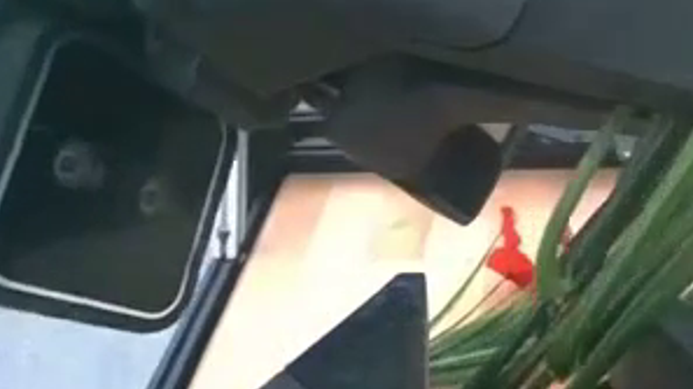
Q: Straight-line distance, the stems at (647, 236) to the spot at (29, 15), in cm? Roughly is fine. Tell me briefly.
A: The real-world distance between the stems at (647, 236) and the spot at (29, 15) is approximately 10 centimetres.
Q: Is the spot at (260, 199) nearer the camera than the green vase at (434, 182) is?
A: I can't find the green vase in this picture.
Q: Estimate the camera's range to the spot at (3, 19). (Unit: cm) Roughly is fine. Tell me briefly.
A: The spot at (3, 19) is at a depth of 13 centimetres.
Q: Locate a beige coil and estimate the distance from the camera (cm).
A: I don't see any beige coil in this image.
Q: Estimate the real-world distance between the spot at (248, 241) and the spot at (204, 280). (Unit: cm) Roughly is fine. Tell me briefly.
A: The Euclidean distance from the spot at (248, 241) to the spot at (204, 280) measures 5 centimetres.
